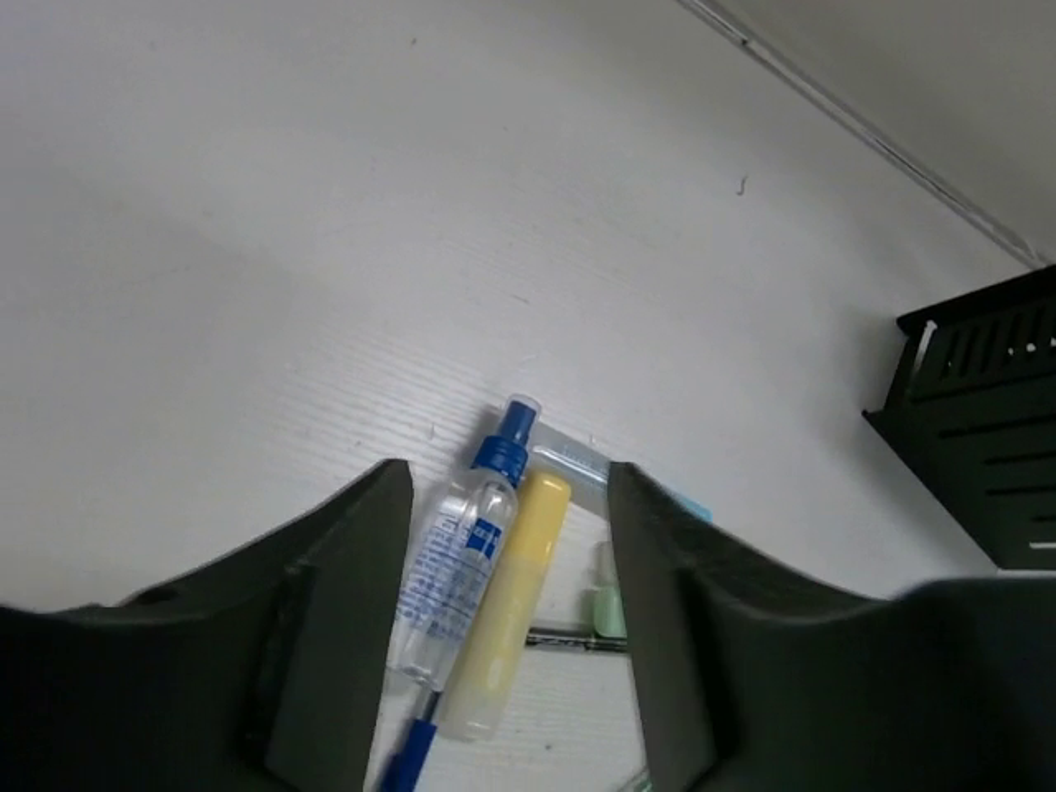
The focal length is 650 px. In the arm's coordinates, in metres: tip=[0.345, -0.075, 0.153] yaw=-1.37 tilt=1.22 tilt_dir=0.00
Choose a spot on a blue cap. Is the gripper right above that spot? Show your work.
Blue cap: at (504, 449)
Spot straight below the gripper: (355, 528)
Error right in the picture ≈ 0.057 m
Error up in the picture ≈ 0.034 m
Picture right, in the arm's axes = (cos(yaw), sin(yaw)) = (cos(-1.37), sin(-1.37)) = (0.199, -0.980)
Picture up, in the arm's axes = (-sin(yaw), cos(yaw)) = (0.980, 0.199)
Move = error right * picture right + error up * picture up = 0.057 * (0.199, -0.980) + 0.034 * (0.980, 0.199) = (0.045, -0.049) m
Goal = tip + move = (0.345, -0.075) + (0.045, -0.049) = (0.390, -0.124) m
Length of the move = sqrt(0.045^2 + (-0.049)^2) = 0.067 m
Lined up (within 0.02 m)? 0.067 >= 0.02, so no
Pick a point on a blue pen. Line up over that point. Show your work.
Blue pen: at (408, 759)
Spot straight below the gripper: (355, 528)
Error right in the picture ≈ 0.026 m
Error up in the picture ≈ -0.092 m
Picture right, in the arm's axes = (cos(yaw), sin(yaw)) = (cos(-1.37), sin(-1.37)) = (0.199, -0.980)
Picture up, in the arm's axes = (-sin(yaw), cos(yaw)) = (0.980, 0.199)
Move = error right * picture right + error up * picture up = 0.026 * (0.199, -0.980) + (-0.092) * (0.980, 0.199) = (-0.085, -0.044) m
Goal = tip + move = (0.345, -0.075) + (-0.085, -0.044) = (0.260, -0.119) m
Length of the move = sqrt((-0.085)^2 + (-0.044)^2) = 0.096 m
Lined up before the move (within 0.02 m)? 0.096 >= 0.02, so no
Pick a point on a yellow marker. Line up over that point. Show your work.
Yellow marker: at (485, 669)
Spot straight below the gripper: (355, 528)
Error right in the picture ≈ 0.058 m
Error up in the picture ≈ -0.059 m
Picture right, in the arm's axes = (cos(yaw), sin(yaw)) = (cos(-1.37), sin(-1.37)) = (0.199, -0.980)
Picture up, in the arm's axes = (-sin(yaw), cos(yaw)) = (0.980, 0.199)
Move = error right * picture right + error up * picture up = 0.058 * (0.199, -0.980) + (-0.059) * (0.980, 0.199) = (-0.046, -0.069) m
Goal = tip + move = (0.345, -0.075) + (-0.046, -0.069) = (0.299, -0.144) m
Length of the move = sqrt((-0.046)^2 + (-0.069)^2) = 0.083 m
Lined up before the move (within 0.02 m)? 0.083 >= 0.02, so no
